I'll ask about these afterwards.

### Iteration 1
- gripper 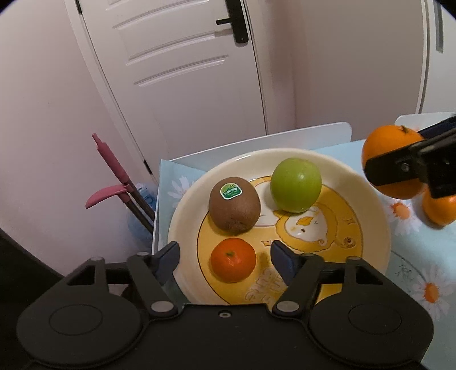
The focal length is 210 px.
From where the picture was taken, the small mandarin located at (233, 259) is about sixteen centimetres away.

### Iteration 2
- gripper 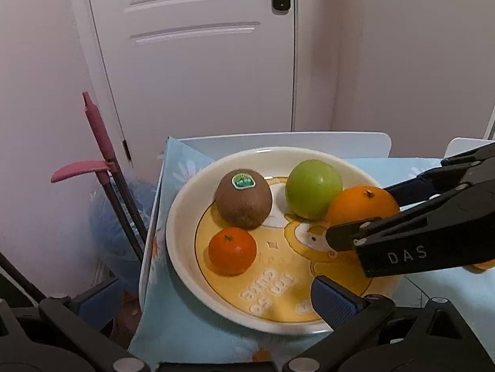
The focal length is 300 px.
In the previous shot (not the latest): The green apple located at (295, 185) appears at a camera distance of eighteen centimetres.
